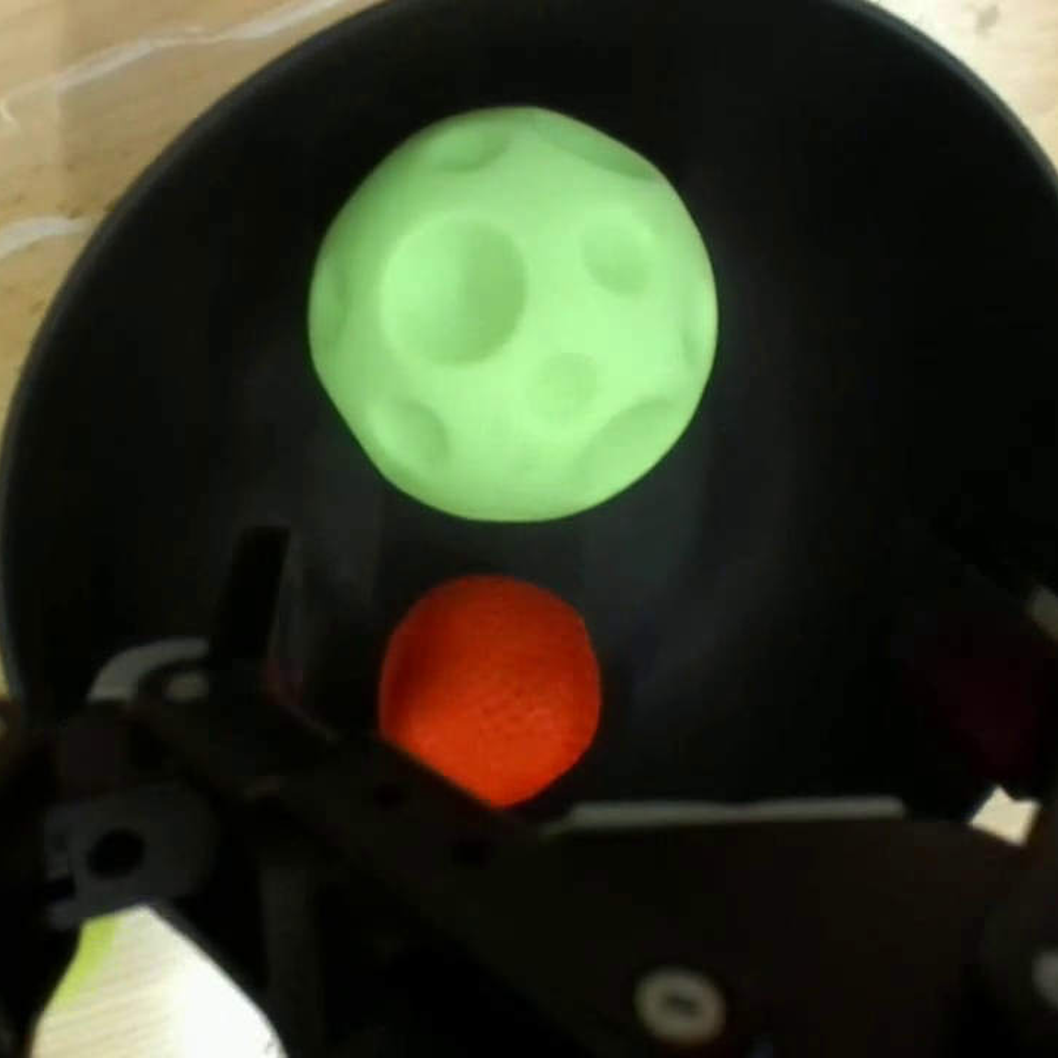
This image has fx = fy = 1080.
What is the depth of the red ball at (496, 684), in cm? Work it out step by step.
Physical size ≈ 4.3 cm
Edges: (400, 623), (591, 744)
Size in pixels = √((591 - 400)² + (744 - 623)²) = 226 px
Distance from the camera = focal length × physical size / size in pixels = 1080 × 4.3 / 226 = 20.5 cm
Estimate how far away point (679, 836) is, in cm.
9.0
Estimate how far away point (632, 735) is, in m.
0.232
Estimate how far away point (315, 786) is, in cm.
8.9
